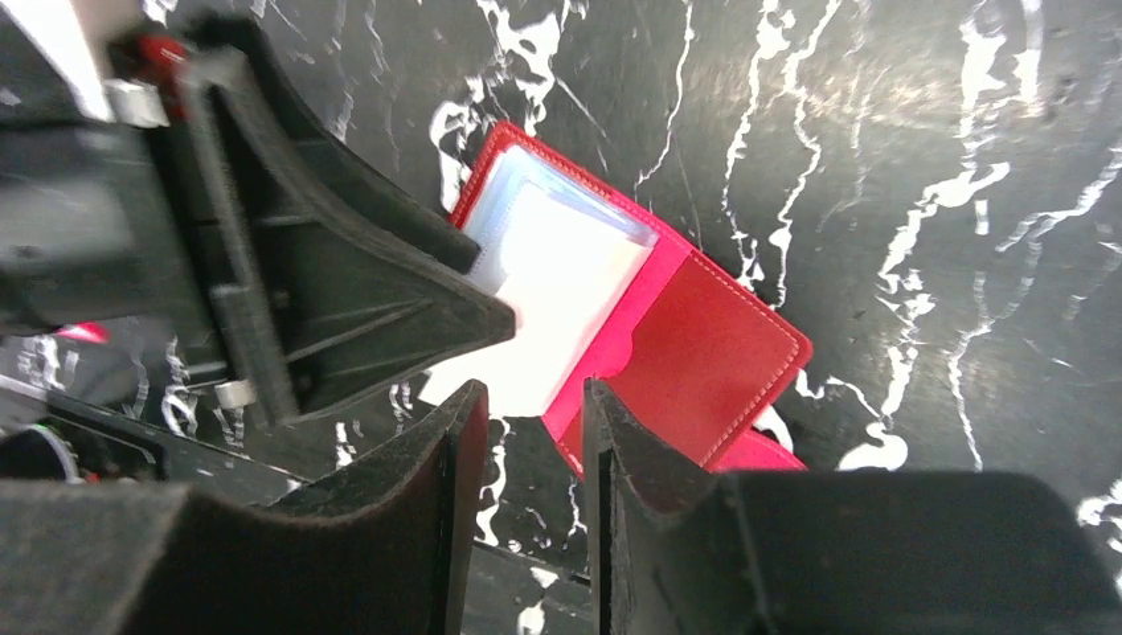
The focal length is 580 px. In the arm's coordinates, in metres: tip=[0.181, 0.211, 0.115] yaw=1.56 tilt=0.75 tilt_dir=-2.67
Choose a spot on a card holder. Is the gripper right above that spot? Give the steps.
Card holder: pixel (695, 351)
Going straight down, the gripper lands at: (624, 323)
Gap right in the image ≈ 0.027 m
Gap up in the image ≈ -0.009 m
Image right, in the arm's axes = (cos(yaw), sin(yaw)) = (cos(1.56), sin(1.56)) = (0.011, 1.000)
Image up, in the arm's axes = (-sin(yaw), cos(yaw)) = (-1.000, 0.011)
Move = gap right × image right + gap up × image up = 0.027 × (0.011, 1.000) + (-0.009) × (-1.000, 0.011) = (0.009, 0.027) m
Target = tip + move = (0.181, 0.211) + (0.009, 0.027) = (0.190, 0.238) m
Length of the move = √(0.009² + 0.027²) = 0.028 m
Lined up (within 0.02 m)? 0.028 ≥ 0.02, so no
